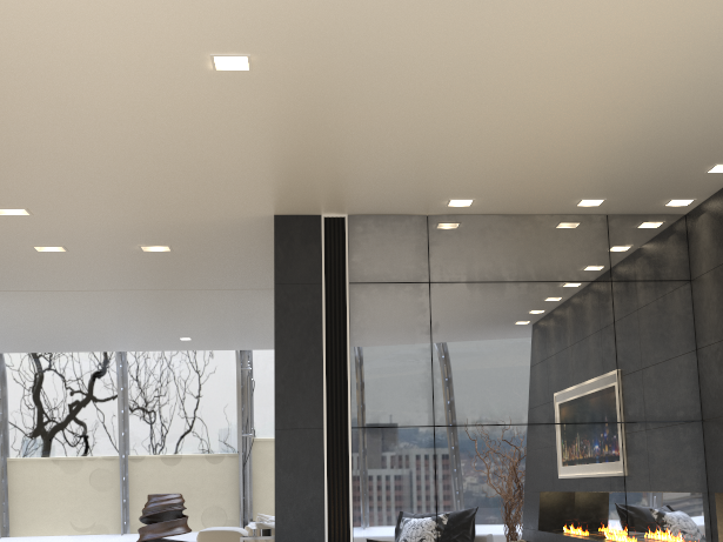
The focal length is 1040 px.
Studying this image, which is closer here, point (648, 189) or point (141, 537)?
point (648, 189)

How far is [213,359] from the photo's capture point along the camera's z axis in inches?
538

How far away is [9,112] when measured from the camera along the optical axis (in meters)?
4.66

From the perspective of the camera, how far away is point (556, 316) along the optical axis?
6401mm

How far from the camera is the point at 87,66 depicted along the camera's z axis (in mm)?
4169

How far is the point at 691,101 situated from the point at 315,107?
1685mm

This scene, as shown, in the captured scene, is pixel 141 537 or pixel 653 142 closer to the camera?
pixel 653 142

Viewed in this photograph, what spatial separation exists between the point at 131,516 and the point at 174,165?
30.8ft

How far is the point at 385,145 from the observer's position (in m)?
5.17

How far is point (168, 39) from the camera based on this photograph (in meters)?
3.93

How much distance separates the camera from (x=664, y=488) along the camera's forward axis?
6.22 m

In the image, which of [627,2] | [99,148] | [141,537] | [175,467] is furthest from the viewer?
[175,467]

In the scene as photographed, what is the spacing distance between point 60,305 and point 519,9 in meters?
6.61

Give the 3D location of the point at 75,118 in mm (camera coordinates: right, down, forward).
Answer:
(-1284, -687, 4738)

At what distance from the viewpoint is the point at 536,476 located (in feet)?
20.3

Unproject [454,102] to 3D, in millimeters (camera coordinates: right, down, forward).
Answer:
(412, -744, 4613)

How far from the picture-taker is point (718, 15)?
3786 millimetres

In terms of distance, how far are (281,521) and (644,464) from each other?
7.22ft

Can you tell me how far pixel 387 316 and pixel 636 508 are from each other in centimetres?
189

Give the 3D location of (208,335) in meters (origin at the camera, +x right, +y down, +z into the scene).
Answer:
(-1.65, 0.70, 11.35)

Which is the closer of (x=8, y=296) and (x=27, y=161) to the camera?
(x=27, y=161)

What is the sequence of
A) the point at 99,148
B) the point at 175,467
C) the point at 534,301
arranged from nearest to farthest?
1. the point at 99,148
2. the point at 534,301
3. the point at 175,467

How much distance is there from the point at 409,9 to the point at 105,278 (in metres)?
5.11
